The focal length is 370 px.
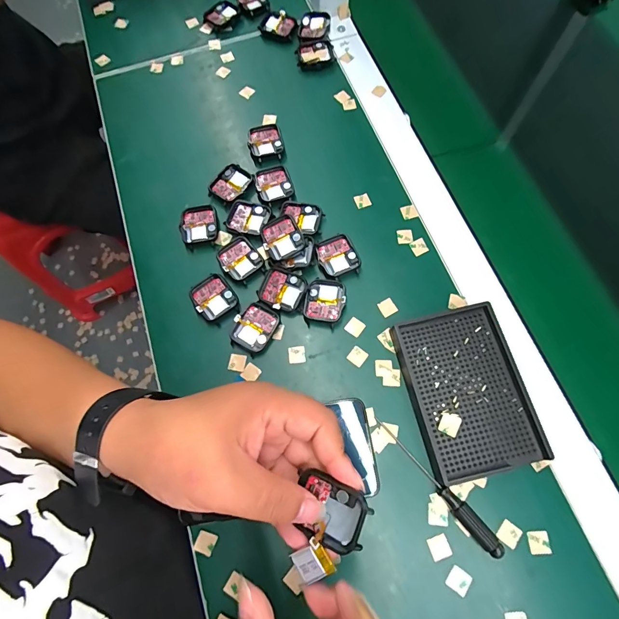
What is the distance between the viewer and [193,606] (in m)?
0.279

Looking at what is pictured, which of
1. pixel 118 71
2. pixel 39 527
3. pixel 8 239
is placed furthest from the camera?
pixel 8 239

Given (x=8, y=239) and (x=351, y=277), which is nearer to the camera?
(x=351, y=277)

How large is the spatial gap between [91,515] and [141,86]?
0.489 meters

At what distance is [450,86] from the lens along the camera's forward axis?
1.819 feet

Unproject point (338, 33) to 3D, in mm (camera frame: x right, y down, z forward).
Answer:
(37, -356, 479)

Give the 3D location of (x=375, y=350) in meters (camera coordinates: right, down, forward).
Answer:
(0.062, 0.038, 0.346)

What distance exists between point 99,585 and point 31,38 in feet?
2.719

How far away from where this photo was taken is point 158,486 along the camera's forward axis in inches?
7.81

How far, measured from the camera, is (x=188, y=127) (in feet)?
1.444

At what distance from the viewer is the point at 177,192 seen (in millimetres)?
403

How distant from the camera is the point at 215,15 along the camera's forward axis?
1.601 feet

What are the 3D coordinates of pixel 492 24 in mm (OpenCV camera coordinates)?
(657, -1019, 1327)

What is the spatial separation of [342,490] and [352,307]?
180 millimetres

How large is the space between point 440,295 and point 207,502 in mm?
272

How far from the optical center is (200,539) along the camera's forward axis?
300mm

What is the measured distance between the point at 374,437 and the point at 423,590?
0.116 meters

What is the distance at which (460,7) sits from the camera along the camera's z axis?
1.331 meters

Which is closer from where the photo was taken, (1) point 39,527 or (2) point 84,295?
(1) point 39,527

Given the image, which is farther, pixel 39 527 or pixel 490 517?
pixel 490 517

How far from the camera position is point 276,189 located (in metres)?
0.399

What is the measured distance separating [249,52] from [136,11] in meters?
0.182

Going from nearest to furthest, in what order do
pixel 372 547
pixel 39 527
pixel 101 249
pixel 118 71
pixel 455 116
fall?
pixel 39 527 → pixel 372 547 → pixel 118 71 → pixel 455 116 → pixel 101 249
